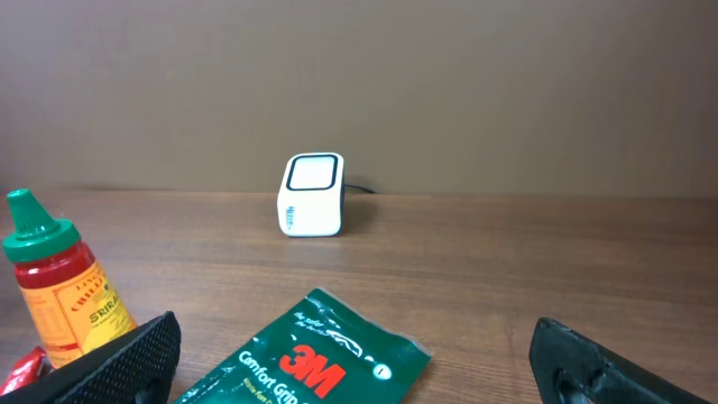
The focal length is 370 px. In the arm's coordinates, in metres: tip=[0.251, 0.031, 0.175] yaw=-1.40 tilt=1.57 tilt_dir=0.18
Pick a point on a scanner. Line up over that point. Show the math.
Scanner: at (309, 210)
Where the gripper would land: below the picture
Error right in the picture ≈ -0.077 m
Error up in the picture ≈ 0.381 m
Picture right, in the arm's axes = (cos(yaw), sin(yaw)) = (cos(-1.40), sin(-1.40)) = (0.170, -0.985)
Picture up, in the arm's axes = (-sin(yaw), cos(yaw)) = (0.985, 0.170)
Move = error right × picture right + error up × picture up = -0.077 × (0.170, -0.985) + 0.381 × (0.985, 0.170) = (0.362, 0.141) m
New position = tip + move = (0.251, 0.031) + (0.362, 0.141) = (0.613, 0.172) m
Length of the move = √(0.362² + 0.141²) = 0.388 m
Lined up already (within 0.02 m)? 0.388 ≥ 0.02, so no
